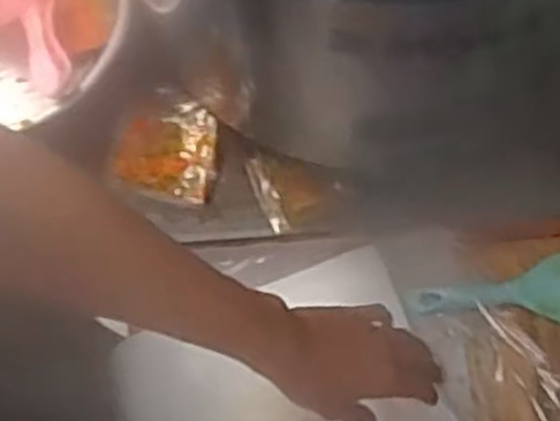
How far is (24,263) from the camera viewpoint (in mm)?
446

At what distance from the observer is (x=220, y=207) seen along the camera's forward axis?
0.71 metres

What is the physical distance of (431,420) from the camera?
678 mm

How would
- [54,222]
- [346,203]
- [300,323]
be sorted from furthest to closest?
1. [346,203]
2. [300,323]
3. [54,222]

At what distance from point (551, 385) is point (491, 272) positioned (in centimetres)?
10.6

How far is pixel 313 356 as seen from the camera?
2.021 feet

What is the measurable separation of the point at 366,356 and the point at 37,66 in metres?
0.34

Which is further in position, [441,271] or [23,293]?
[441,271]

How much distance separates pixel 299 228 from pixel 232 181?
0.225ft

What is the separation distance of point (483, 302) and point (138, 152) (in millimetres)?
316

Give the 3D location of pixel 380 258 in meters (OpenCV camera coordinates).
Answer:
(0.087, 0.042, 0.726)

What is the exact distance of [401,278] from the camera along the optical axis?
0.72 metres

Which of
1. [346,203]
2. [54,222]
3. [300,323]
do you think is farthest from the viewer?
[346,203]

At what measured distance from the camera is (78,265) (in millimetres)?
461

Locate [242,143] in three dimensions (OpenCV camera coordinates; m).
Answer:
(-0.031, -0.056, 0.722)

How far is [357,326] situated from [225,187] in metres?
0.17

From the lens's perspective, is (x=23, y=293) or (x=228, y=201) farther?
(x=228, y=201)

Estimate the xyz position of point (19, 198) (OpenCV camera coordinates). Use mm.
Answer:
(-129, -5, 436)

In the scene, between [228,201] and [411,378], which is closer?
[411,378]

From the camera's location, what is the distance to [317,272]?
737mm

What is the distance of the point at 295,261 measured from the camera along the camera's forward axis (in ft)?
2.42

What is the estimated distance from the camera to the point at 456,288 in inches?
28.10
